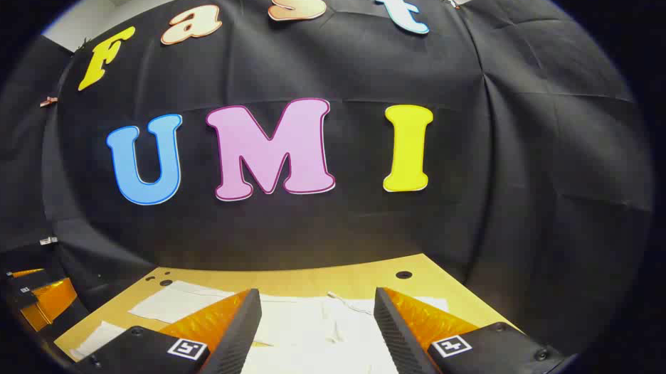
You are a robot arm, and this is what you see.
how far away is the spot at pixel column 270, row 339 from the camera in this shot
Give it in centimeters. I'd say 38.4 cm.
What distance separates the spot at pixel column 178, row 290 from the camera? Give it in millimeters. The spot at pixel column 178, row 290 sits about 541 mm away.
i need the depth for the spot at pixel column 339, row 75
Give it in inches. Around 23.6 in.
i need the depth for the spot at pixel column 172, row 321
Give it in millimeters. Roughly 385 mm from the viewpoint.
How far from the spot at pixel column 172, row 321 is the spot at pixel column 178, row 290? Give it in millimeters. It comes to 176 mm.
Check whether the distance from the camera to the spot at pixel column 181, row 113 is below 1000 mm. Yes
